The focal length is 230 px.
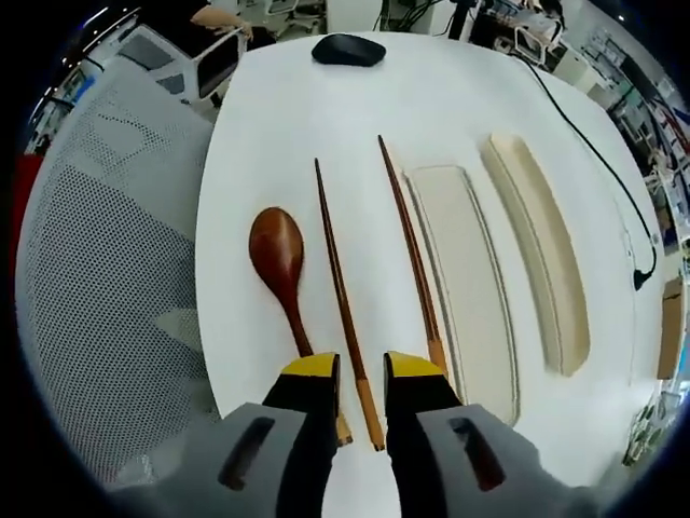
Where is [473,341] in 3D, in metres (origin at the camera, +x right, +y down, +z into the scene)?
(0.086, 0.065, 0.142)

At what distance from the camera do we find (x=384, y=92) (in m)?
0.206

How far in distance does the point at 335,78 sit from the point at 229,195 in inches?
7.35

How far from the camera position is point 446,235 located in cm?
16.2

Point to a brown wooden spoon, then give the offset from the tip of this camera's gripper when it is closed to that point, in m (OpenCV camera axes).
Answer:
[277,246], offset (-0.064, -0.060, 0.020)

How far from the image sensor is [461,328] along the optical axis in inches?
5.69

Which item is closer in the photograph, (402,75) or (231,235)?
(231,235)

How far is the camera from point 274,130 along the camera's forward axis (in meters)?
0.190

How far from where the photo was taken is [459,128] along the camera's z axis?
19.3cm

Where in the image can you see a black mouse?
(347,48)

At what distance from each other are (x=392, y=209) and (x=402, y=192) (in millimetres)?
18

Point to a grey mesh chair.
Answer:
[97, 270]

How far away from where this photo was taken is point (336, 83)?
0.211 m

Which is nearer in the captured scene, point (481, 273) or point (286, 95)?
point (481, 273)

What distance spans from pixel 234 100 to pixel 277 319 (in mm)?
263

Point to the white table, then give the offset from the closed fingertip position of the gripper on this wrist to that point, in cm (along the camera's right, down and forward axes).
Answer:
(431, 97), offset (7.6, -23.3, 7.9)

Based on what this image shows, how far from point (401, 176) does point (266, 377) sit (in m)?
0.185

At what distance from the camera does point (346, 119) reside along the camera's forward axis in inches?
7.60

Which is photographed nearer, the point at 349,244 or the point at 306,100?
the point at 349,244

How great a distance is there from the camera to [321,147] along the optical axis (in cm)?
18.3

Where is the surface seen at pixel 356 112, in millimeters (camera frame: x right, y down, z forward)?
(1, -139, 196)

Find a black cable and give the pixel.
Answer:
(599, 158)
